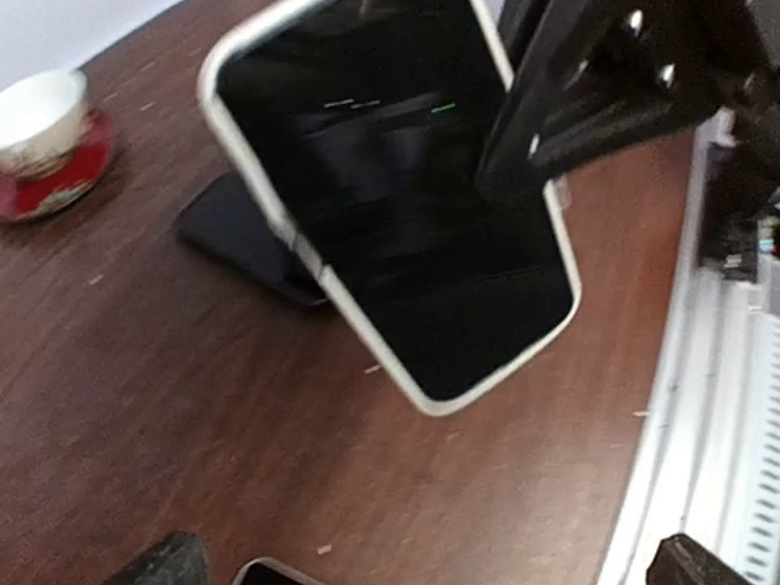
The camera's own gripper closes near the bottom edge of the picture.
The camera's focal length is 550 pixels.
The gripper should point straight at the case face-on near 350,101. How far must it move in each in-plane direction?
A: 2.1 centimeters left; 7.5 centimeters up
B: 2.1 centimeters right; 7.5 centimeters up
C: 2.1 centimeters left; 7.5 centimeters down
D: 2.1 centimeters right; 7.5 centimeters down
A

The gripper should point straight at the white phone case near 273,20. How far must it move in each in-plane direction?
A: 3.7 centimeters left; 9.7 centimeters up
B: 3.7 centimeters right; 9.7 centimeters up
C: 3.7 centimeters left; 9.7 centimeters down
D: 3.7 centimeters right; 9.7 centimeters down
A

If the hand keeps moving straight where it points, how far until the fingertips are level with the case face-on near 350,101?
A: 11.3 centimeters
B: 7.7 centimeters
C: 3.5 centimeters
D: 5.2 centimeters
B

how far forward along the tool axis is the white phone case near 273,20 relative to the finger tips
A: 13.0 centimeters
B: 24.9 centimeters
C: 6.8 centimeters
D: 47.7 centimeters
C

